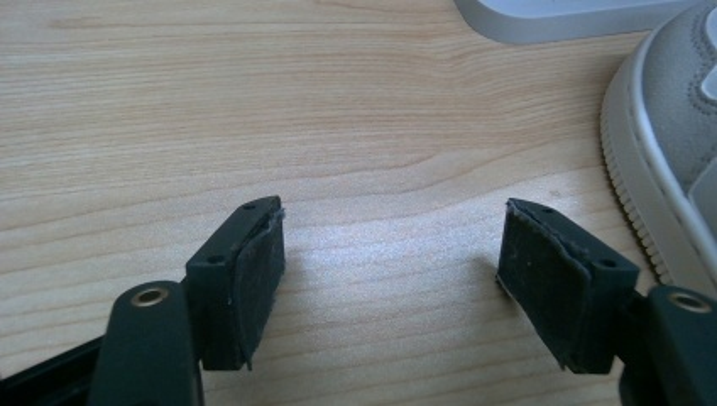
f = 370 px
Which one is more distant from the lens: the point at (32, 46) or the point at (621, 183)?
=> point at (32, 46)
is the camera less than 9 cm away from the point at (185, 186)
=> No.
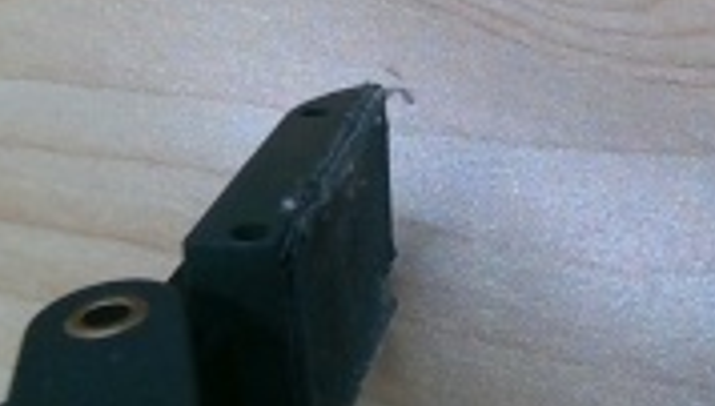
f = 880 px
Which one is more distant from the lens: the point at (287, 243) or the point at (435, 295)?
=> point at (435, 295)
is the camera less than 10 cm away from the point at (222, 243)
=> Yes.
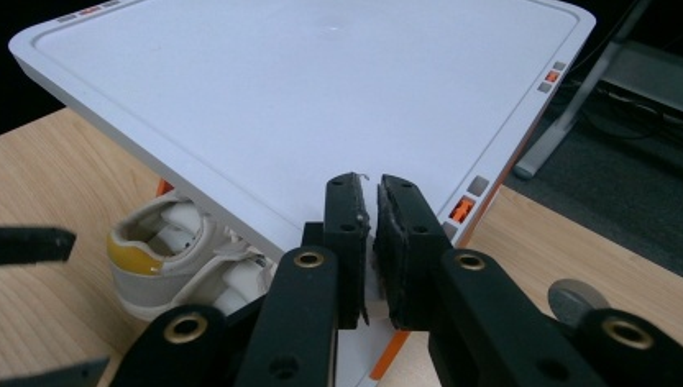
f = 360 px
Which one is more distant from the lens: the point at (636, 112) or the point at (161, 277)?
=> point at (636, 112)
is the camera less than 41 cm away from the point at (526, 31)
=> Yes.
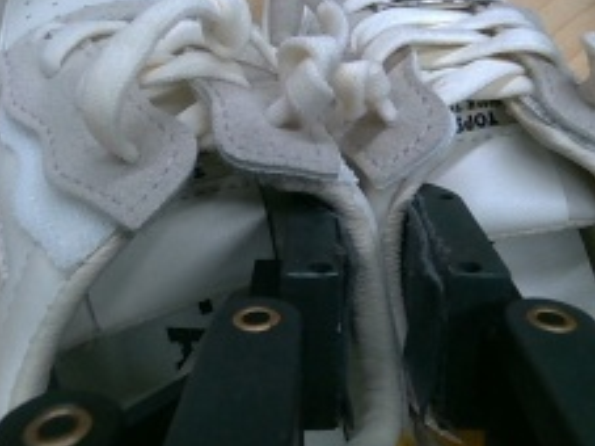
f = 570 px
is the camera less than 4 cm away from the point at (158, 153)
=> No.
